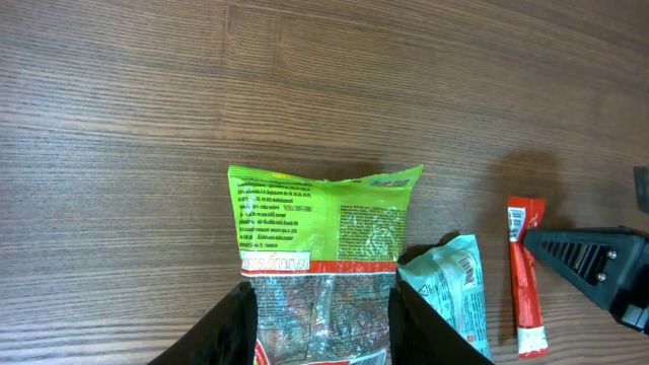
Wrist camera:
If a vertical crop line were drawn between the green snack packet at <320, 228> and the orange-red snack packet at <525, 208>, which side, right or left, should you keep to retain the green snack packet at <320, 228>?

left

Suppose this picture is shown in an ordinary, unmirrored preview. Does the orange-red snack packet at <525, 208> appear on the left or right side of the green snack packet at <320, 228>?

right

